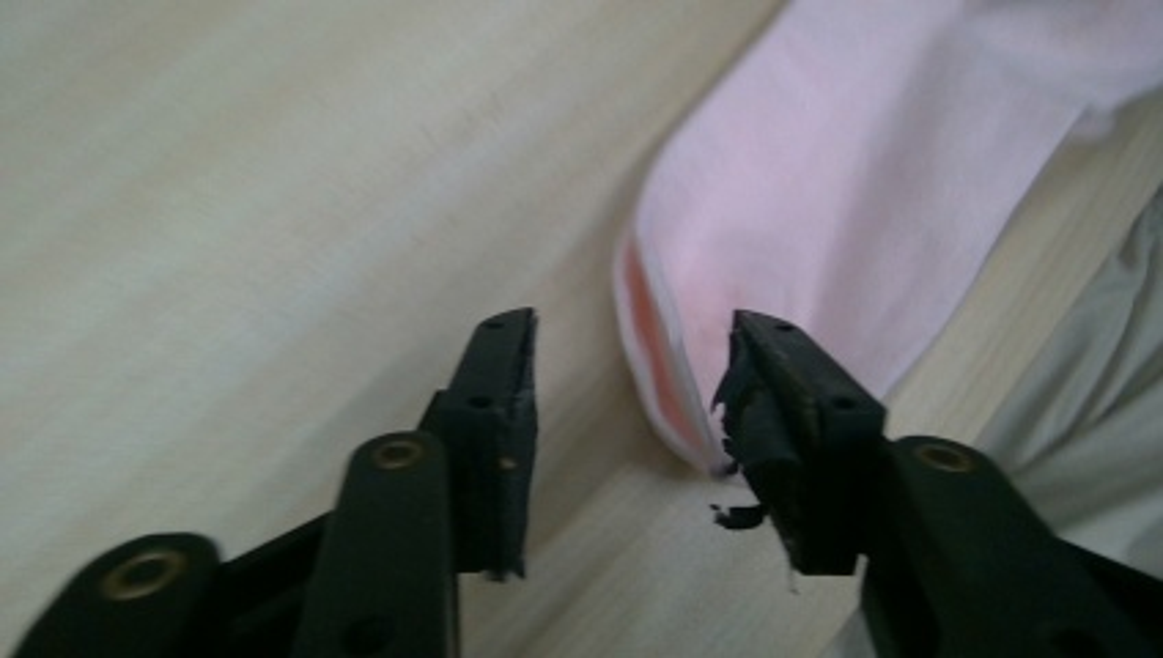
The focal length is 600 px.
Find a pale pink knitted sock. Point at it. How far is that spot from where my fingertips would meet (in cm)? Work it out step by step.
Where the fingertips would meet: at (632, 368), depth ≈ 11.4 cm
Pale pink knitted sock: at (846, 171), depth ≈ 16.1 cm
Forward = object depth - fingertip depth = 16.1 - 11.4 = 4.7 cm
Right of the fingertips ≈ 6.2 cm
Down from the fingertips ≈ -5.0 cm
Total distance = √(forward² + right² + down²) = √(4.7² + 6.2² + (-5.0)²) = 9.2 cm
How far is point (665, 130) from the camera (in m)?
0.159
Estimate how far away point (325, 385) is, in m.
0.132
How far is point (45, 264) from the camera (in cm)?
13.0
